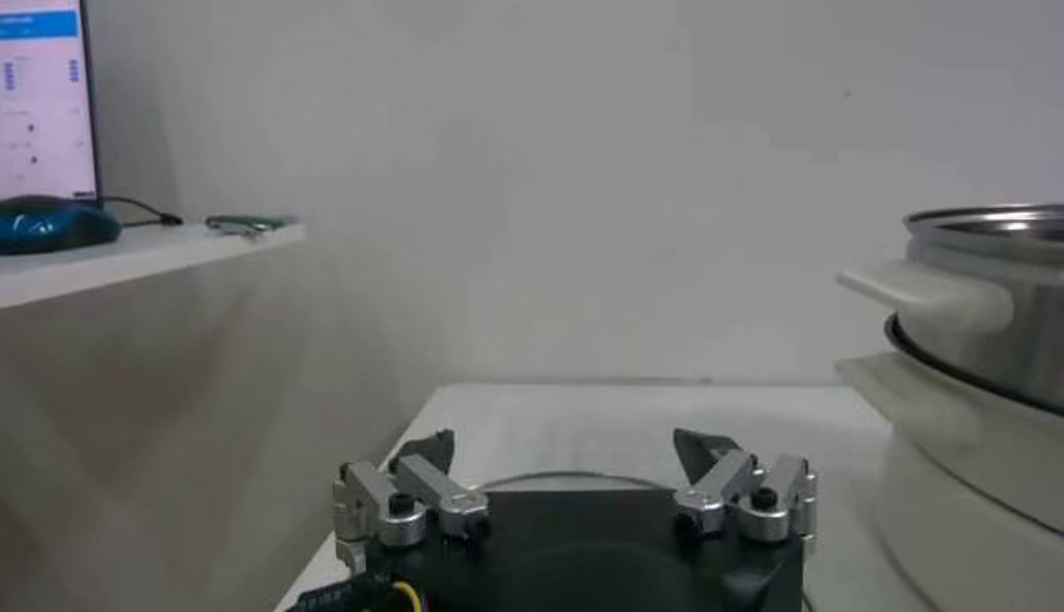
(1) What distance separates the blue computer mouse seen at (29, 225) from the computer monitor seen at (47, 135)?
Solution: 34.9 cm.
